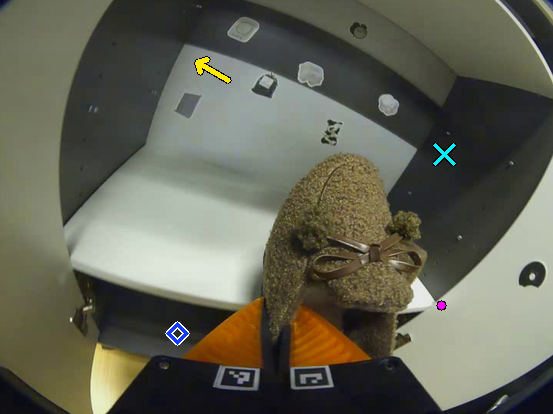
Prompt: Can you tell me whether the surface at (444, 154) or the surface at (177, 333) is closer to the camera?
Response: In this photo, of the surface at (444, 154) and the surface at (177, 333), the one closer to the camera is the surface at (177, 333).

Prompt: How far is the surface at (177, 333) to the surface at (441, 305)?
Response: The Euclidean distance from the surface at (177, 333) to the surface at (441, 305) measures 39.8 cm.

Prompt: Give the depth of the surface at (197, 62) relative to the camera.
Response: The surface at (197, 62) sits 28.9 cm from the camera.

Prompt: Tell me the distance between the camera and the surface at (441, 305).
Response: The z-distance from the camera to the surface at (441, 305) is 29.7 cm.

